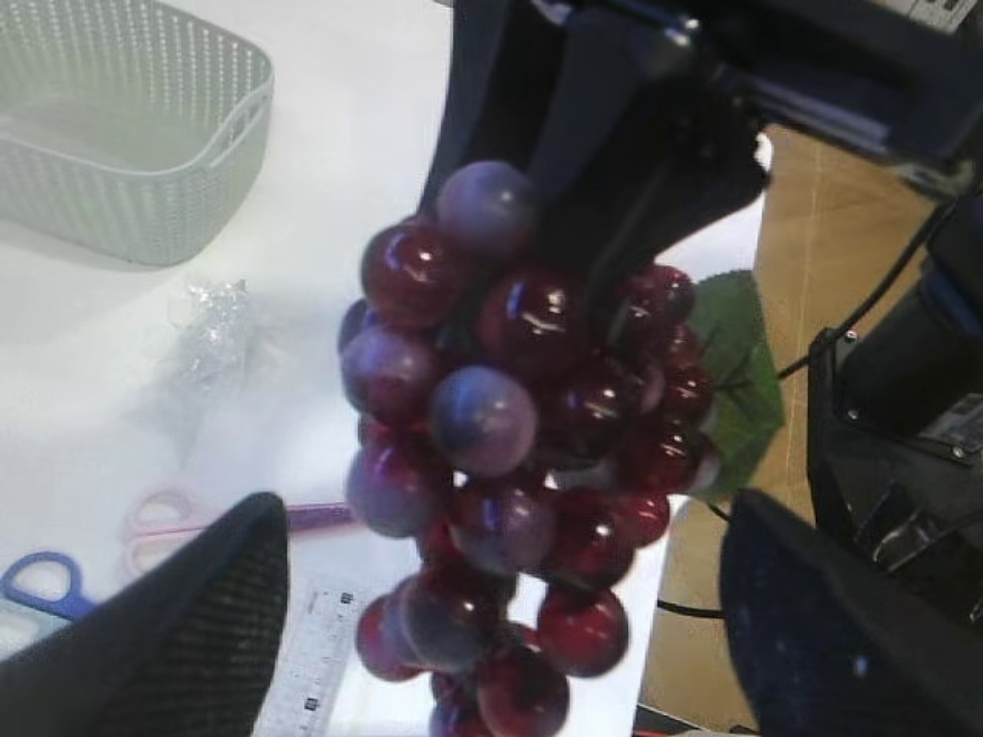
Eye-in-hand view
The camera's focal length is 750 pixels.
Aiming the tool tip at the hanging grapes located at [492, 432] without moving forward requires 0.2cm to the left and 1.9cm up.
Moving straight along its axis, the tool tip reaches the level of the crumpled plastic sheet located at [217, 315] after 34.1cm.
The side of the gripper that the crumpled plastic sheet located at [217, 315] is on is the left.
The range from the camera to the hanging grapes located at [492, 432] is 11.5cm.
